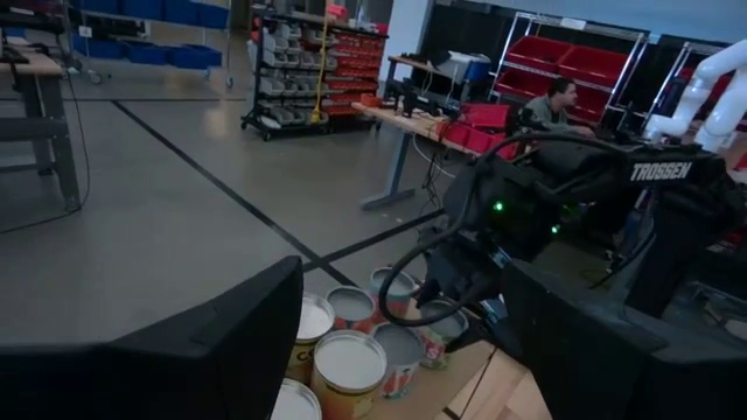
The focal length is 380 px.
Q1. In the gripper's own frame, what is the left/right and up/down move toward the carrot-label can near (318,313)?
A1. left by 7.0 cm, then down by 17.3 cm

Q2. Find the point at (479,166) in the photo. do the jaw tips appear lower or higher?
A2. lower

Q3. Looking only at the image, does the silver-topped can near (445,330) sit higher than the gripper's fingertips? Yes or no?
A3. no

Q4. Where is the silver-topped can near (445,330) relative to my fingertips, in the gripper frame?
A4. right by 7.6 cm, then down by 24.4 cm, then forward by 29.8 cm

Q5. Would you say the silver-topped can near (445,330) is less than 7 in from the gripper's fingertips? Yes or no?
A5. no

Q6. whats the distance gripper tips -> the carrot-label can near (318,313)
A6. 29.9 cm

